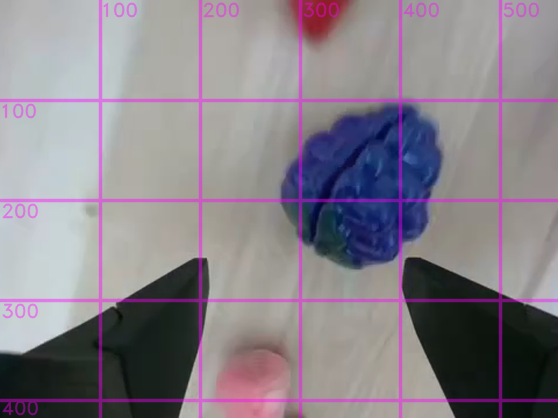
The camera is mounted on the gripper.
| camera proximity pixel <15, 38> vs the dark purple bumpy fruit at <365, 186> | The dark purple bumpy fruit at <365, 186> |
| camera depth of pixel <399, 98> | 15 cm |
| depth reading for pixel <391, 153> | 12 cm |
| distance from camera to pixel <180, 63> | 15 cm |
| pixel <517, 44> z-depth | 14 cm |
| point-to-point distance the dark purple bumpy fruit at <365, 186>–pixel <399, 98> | 5 cm |
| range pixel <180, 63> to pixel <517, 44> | 13 cm |
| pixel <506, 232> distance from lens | 16 cm |
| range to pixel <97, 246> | 16 cm |
